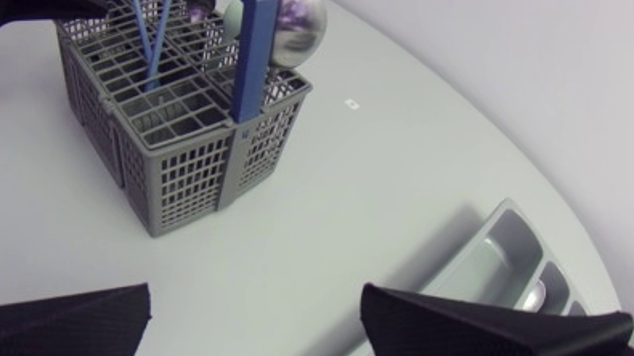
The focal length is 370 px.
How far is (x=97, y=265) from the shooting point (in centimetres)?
25.5

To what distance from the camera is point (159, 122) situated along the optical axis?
0.716ft

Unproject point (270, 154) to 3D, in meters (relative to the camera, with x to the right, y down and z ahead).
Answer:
(-0.040, -0.020, 0.317)

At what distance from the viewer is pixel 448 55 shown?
648 millimetres

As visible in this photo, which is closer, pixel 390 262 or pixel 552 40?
pixel 390 262

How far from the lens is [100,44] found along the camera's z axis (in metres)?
0.249

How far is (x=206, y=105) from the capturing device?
24.1 cm

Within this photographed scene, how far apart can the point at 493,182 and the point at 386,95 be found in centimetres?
21.1

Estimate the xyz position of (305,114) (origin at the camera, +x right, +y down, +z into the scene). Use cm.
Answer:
(-1.3, -8.0, 45.4)

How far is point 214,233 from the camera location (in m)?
0.314

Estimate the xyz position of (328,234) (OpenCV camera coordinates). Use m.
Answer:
(0.011, 0.055, 0.354)

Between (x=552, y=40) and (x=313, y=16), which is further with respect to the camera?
(x=552, y=40)

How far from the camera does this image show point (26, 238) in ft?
0.791

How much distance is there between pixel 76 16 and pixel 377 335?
0.808ft

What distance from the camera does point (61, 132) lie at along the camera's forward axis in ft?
1.046

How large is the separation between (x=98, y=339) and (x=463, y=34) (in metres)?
0.706

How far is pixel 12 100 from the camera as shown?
318 mm

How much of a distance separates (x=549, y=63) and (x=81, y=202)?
0.712m

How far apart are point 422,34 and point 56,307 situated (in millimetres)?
729

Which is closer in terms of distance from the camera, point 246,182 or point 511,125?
point 246,182

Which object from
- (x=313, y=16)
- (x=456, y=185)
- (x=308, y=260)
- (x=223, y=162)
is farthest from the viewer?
(x=456, y=185)

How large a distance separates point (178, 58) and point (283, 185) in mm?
169

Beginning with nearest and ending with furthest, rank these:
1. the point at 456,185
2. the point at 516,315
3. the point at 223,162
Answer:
1. the point at 516,315
2. the point at 223,162
3. the point at 456,185
